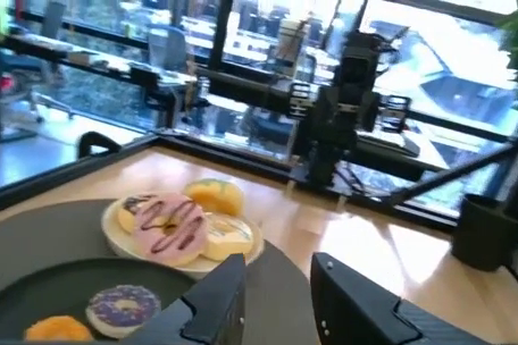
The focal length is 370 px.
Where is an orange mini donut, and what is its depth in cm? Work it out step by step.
Position in the image: (57, 328)
Edge pixels: (30, 327), (87, 328)
Apparent size = √((87 − 30)² + (328 − 327)²) = 57 px
Actual size ≈ 3.7 cm
Depth = focal length × actual size ÷ apparent size = 370 × 3.7 ÷ 57 = 24.0 cm
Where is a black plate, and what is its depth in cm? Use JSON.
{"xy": [55, 291], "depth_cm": 30.5}
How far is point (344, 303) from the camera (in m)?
0.080
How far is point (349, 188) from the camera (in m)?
0.733
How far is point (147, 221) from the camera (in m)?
0.394
